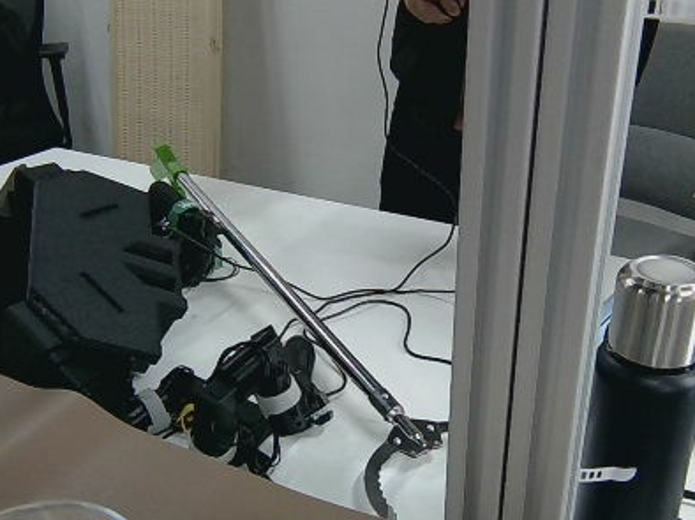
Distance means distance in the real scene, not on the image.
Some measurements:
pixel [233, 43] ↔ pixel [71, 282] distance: 2.1 metres
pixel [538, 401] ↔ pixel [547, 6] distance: 0.2 metres
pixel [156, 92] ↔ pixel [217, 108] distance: 0.2 metres
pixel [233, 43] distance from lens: 2.7 metres
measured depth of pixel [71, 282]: 0.7 metres
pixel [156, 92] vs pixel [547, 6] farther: pixel [156, 92]
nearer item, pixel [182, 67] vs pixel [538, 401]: pixel [538, 401]
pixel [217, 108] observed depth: 2.7 metres
